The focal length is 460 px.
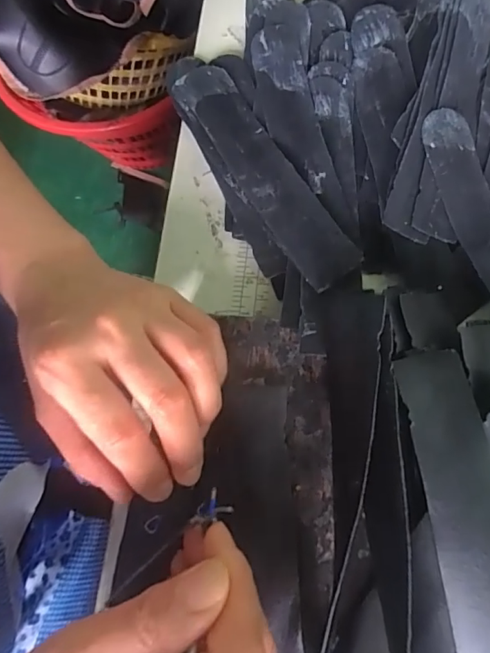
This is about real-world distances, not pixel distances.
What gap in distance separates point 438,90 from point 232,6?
178 mm

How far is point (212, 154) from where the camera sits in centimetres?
29.6

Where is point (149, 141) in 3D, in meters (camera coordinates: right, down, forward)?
(-0.208, -0.412, 0.982)

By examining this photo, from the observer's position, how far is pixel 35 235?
0.945 feet

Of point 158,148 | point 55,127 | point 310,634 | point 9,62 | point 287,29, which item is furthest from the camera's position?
point 158,148

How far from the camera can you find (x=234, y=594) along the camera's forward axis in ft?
0.66

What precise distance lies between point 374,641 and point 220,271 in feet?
0.66

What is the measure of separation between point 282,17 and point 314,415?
0.28 metres

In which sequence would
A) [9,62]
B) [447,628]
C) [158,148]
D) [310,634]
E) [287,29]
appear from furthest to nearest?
[158,148], [9,62], [287,29], [310,634], [447,628]

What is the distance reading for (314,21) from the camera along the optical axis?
0.29 meters

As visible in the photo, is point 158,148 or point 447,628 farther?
point 158,148

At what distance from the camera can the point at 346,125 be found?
277 millimetres

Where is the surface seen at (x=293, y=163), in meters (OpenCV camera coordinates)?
(0.030, -0.105, 0.277)

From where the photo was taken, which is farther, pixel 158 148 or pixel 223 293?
pixel 158 148

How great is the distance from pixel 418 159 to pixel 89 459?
9.49 inches

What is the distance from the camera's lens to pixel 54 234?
0.957 ft

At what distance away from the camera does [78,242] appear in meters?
0.29

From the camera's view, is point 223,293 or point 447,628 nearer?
point 447,628

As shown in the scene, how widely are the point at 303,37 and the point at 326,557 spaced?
0.32 meters

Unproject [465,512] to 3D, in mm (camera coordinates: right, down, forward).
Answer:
(100, 80, 214)

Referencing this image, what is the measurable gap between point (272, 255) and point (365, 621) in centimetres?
18.8

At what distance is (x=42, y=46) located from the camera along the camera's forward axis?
0.65 metres

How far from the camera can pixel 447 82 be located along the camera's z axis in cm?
25.4
